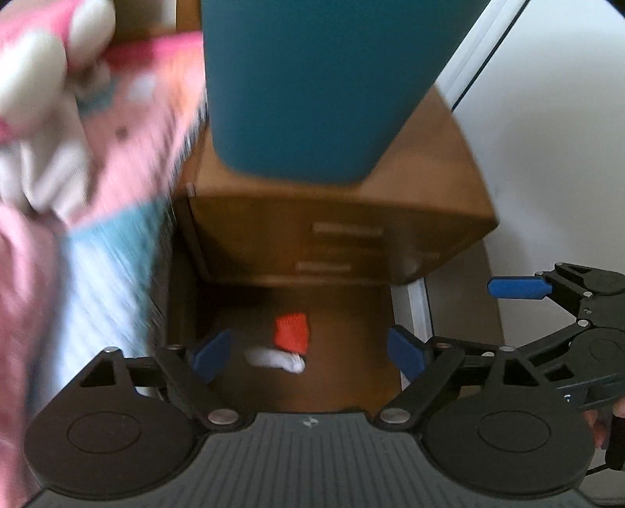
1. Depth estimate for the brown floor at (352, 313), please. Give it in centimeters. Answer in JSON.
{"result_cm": 76.8}
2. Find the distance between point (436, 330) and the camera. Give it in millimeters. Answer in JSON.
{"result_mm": 684}
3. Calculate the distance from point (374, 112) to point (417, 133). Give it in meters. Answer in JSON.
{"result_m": 0.221}
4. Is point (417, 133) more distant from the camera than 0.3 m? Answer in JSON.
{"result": true}
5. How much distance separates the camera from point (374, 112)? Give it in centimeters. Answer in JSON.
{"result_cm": 21.4}
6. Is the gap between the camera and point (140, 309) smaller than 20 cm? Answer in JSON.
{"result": false}
